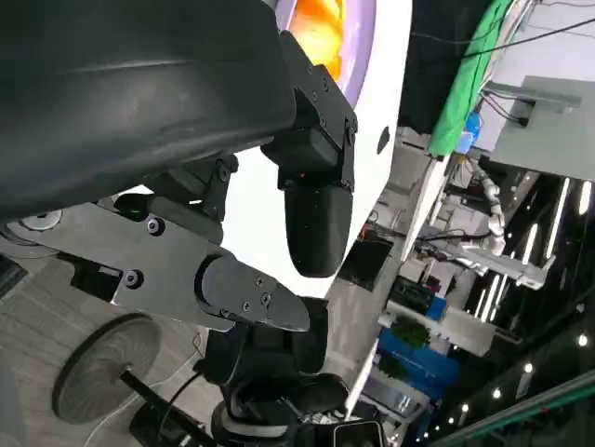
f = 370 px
Can you tell how far the surface at x=397, y=355 is from the camera? I need it in feet. Number only.
15.6
What's the depth of the surface at x=531, y=145 in this frame? I need it in feet. Number only.
4.4
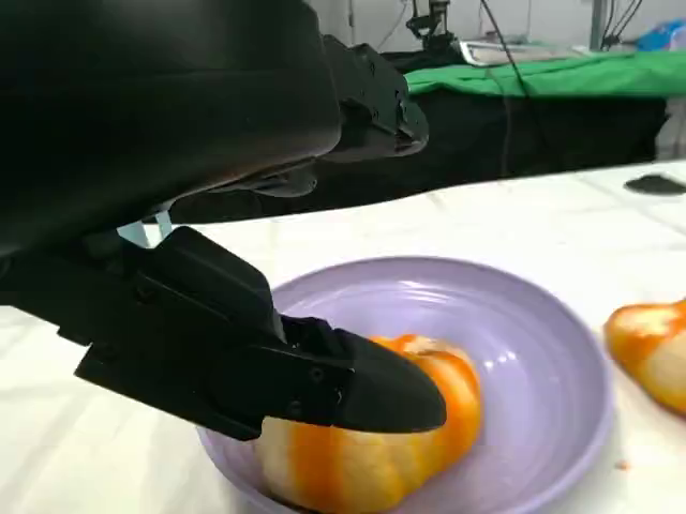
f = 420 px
Can you tell how far the surface at x=452, y=436 is from the camera? I need it in feet. Number only.
0.5
What's the depth of the surface at x=430, y=284 in this frame? I need it in feet. Number only.
1.0
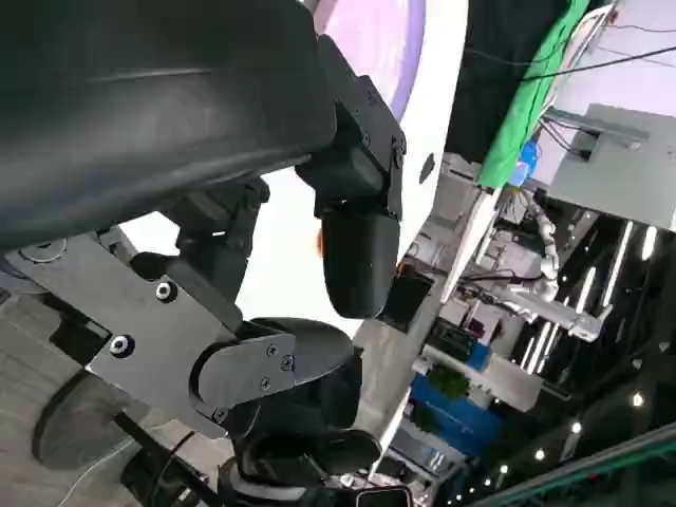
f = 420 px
Can you tell how far the surface at x=644, y=76 is from the camera? I need it in feet. Number only.
6.1
What's the depth of the surface at x=488, y=333 in this frame? I need it in feet. Number only.
15.3
